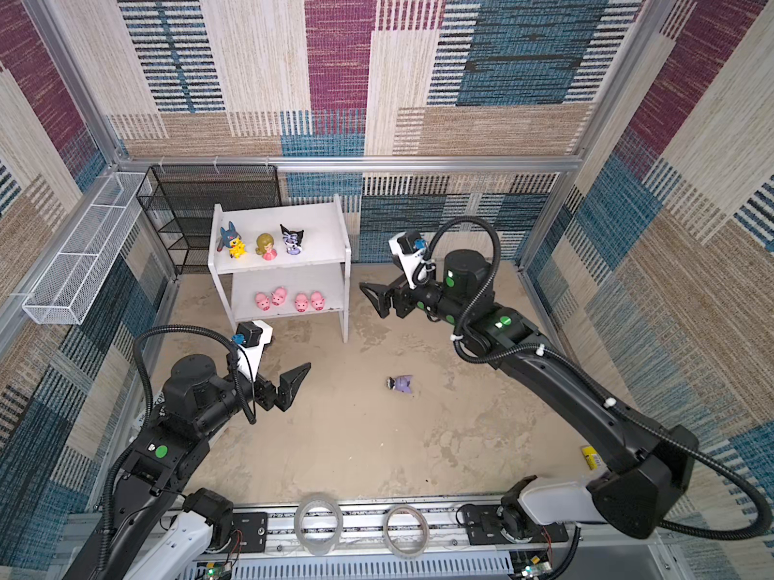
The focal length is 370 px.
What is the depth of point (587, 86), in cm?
84.5
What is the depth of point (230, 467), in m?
0.841
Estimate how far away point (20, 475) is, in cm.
66.3
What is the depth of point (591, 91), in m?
0.853
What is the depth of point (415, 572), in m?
0.709
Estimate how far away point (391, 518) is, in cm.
76.0
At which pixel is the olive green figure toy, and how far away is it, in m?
(264, 240), 0.753 m
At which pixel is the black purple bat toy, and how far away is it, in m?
(292, 239), 0.749 m
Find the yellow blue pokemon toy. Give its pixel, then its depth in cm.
(230, 239), 74.9 cm
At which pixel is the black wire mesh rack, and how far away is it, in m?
(181, 200), 1.064 m
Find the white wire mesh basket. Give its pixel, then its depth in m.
(64, 292), 0.717 m
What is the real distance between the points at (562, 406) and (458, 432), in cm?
44.2
